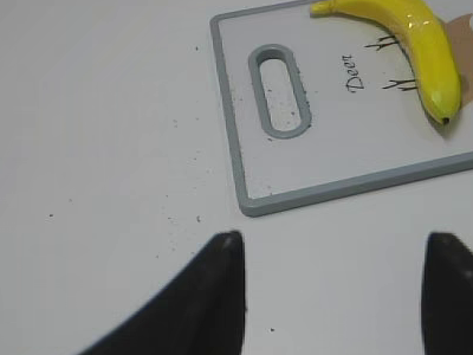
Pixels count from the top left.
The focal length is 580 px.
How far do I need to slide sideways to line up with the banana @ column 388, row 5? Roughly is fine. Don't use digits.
fifty-three millimetres right
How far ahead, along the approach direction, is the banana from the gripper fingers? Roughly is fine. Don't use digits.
three hundred ninety-five millimetres
